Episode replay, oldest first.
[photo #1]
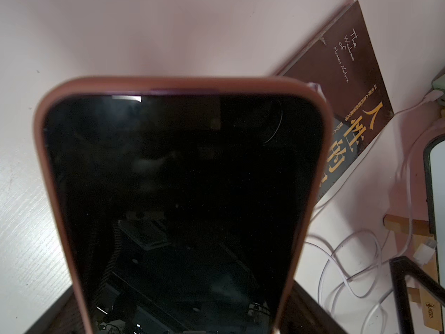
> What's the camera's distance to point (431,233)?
around 36.6 centimeters
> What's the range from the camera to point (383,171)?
around 38.1 centimeters
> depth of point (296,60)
around 24.9 centimeters
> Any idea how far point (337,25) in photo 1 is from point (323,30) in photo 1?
around 1.3 centimeters
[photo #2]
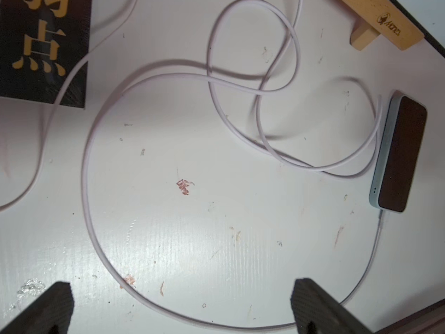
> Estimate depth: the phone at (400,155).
around 37.8 centimeters
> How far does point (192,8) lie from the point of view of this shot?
around 20.5 centimeters
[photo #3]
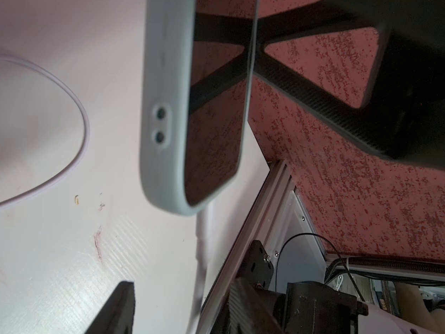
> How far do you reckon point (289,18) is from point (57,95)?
around 20.9 centimeters
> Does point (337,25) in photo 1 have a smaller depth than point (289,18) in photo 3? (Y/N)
N
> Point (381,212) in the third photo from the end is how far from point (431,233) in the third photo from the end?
around 5.6 centimeters
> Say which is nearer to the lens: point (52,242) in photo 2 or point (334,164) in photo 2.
point (52,242) in photo 2
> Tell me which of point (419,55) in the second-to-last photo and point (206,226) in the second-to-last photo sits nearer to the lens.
point (206,226) in the second-to-last photo
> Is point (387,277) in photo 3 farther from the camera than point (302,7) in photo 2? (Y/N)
Y
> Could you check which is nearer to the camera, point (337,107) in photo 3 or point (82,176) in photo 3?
point (337,107) in photo 3
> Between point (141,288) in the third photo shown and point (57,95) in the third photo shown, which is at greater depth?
point (141,288) in the third photo shown
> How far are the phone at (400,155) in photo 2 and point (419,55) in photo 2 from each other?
around 14.6 centimeters
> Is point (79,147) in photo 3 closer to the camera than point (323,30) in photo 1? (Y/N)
Y
